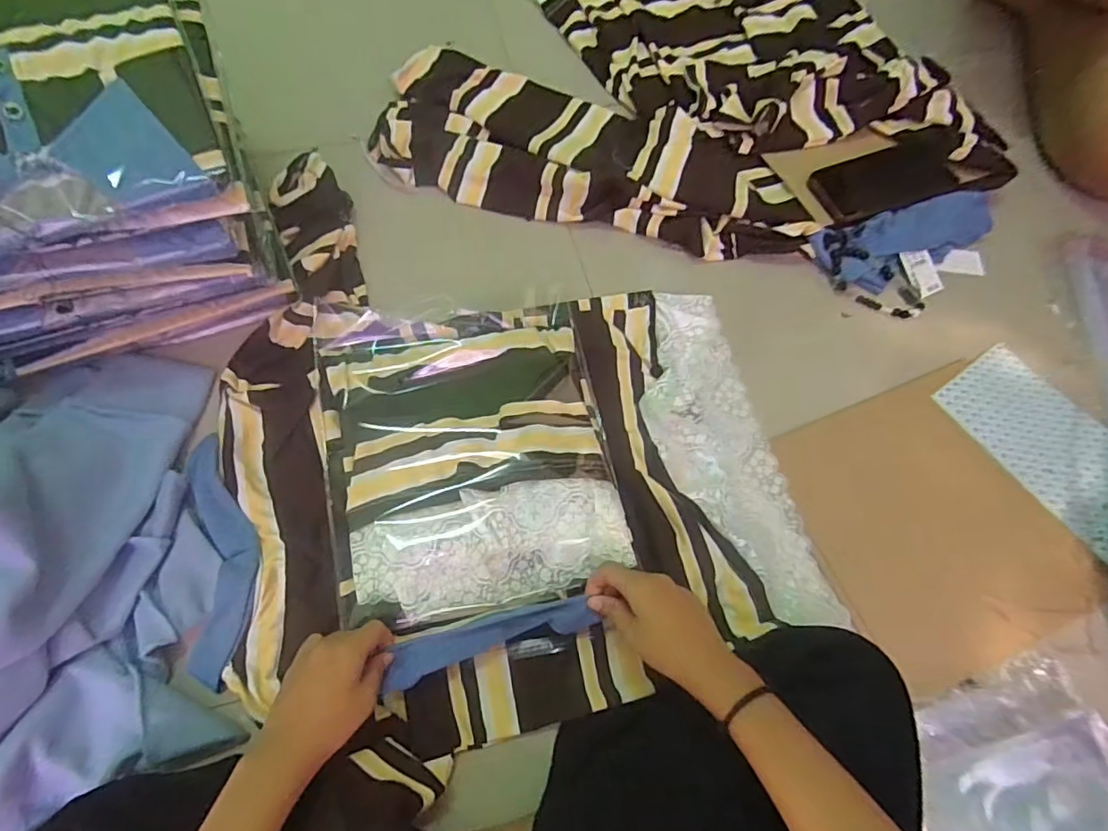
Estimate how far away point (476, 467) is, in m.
0.497
